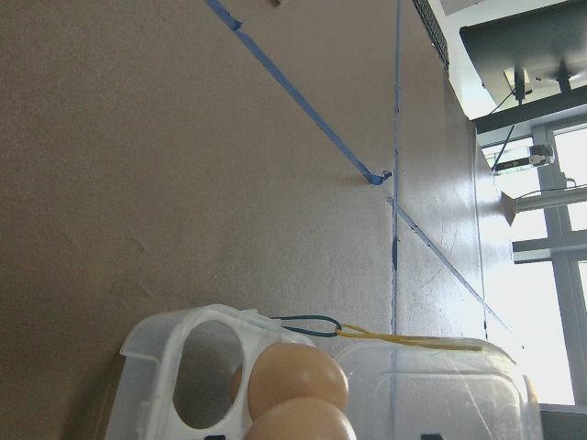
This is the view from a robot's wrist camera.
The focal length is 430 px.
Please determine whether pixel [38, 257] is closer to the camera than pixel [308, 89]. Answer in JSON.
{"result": true}
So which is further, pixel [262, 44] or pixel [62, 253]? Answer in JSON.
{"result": "pixel [262, 44]"}
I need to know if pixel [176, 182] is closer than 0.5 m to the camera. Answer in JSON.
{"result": true}
